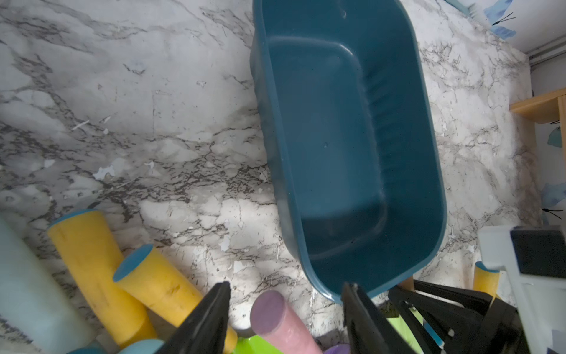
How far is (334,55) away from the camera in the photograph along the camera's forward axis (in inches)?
8.72

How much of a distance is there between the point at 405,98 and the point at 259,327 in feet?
0.770

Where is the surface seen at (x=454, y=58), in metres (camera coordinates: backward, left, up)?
(-0.343, -0.293, 0.199)

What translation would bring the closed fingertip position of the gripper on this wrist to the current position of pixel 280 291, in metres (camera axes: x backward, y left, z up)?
(-0.097, 0.005, -0.050)

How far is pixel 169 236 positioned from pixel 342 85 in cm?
22.6

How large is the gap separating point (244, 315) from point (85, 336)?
0.106 m

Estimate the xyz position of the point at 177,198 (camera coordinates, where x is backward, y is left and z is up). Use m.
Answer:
(-0.162, 0.088, -0.013)

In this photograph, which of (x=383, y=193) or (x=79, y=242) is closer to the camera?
(x=79, y=242)

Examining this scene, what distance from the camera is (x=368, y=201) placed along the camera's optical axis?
0.232 metres

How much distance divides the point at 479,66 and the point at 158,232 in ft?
1.870

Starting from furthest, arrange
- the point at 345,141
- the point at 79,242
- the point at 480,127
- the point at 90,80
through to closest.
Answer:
1. the point at 480,127
2. the point at 345,141
3. the point at 90,80
4. the point at 79,242

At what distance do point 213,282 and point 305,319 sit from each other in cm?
10.1

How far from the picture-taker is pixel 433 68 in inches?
12.41

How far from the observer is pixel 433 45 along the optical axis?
12.60 inches

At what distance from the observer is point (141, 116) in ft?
0.510

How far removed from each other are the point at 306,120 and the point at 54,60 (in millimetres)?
197

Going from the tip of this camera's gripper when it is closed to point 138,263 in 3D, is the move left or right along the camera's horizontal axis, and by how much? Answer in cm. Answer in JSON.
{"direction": "left", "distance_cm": 8.8}

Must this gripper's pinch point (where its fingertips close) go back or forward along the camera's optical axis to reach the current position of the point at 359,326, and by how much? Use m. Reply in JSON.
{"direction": "back", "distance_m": 0.022}

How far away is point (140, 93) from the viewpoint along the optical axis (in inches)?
6.15

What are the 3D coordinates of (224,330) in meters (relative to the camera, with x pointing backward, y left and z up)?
(-0.088, 0.027, -0.062)

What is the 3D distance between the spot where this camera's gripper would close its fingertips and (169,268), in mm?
85

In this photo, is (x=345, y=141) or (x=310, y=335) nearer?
(x=310, y=335)

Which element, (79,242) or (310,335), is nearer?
(79,242)

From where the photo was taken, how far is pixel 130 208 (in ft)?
0.491

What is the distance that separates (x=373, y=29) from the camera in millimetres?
194

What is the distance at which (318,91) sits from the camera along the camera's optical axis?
0.712ft

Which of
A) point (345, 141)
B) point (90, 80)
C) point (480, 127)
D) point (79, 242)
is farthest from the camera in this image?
point (480, 127)
